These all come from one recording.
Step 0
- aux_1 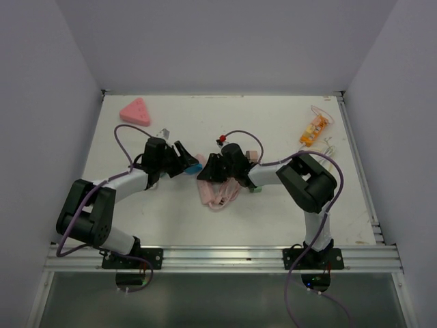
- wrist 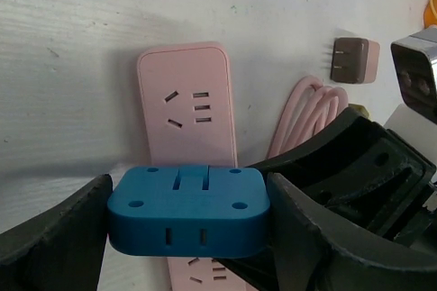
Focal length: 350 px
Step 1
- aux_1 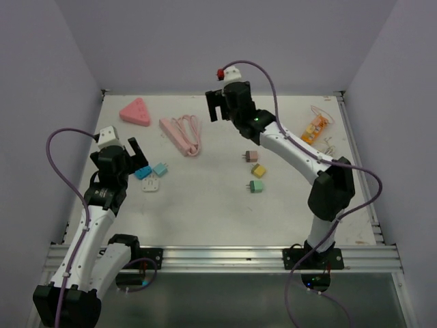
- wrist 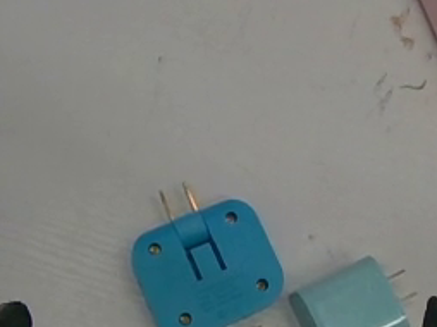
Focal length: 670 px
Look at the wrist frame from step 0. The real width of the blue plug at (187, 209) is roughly 6 centimetres.
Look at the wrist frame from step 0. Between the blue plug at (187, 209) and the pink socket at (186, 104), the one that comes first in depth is the blue plug.
